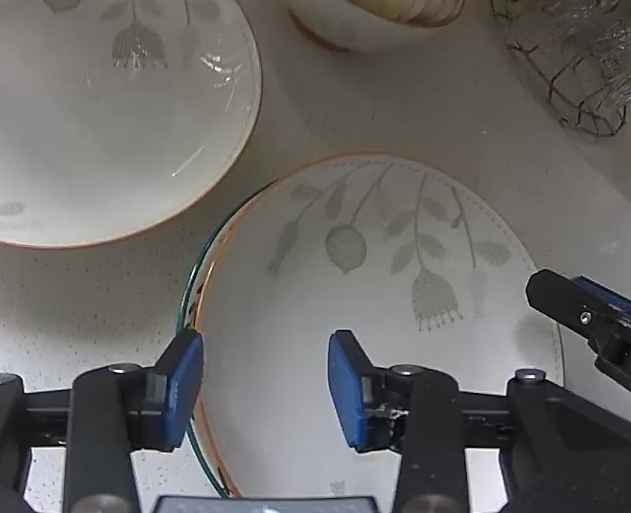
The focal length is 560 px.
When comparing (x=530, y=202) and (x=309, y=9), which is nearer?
(x=309, y=9)

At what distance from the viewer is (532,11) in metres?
0.371

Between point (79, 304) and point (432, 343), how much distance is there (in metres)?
0.168

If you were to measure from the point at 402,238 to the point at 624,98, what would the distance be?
0.768 feet

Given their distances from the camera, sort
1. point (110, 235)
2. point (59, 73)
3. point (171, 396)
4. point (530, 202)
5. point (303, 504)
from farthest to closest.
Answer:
point (530, 202) > point (59, 73) > point (110, 235) > point (171, 396) > point (303, 504)

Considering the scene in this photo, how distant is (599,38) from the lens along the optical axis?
13.31 inches

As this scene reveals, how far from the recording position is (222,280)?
222 mm

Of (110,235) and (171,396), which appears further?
(110,235)

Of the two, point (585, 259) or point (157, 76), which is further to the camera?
point (585, 259)

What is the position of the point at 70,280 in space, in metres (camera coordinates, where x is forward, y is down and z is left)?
(0.221, 0.011, 0.102)

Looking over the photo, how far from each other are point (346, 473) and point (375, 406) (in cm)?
14.6

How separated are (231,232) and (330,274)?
0.064 meters

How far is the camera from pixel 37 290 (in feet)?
0.698

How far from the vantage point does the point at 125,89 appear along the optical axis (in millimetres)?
252

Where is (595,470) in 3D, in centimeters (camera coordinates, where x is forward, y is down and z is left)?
(6.7, 3.0, -3.9)

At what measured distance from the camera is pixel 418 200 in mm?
270

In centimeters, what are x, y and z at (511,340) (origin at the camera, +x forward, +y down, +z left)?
(28.0, 4.5, -10.2)

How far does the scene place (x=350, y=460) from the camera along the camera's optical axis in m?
0.241

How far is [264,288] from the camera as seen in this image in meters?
0.244

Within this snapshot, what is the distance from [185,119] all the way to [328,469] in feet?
0.573

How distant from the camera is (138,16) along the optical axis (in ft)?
0.860

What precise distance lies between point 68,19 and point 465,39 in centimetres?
27.5

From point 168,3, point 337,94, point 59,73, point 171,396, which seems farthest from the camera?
point 337,94
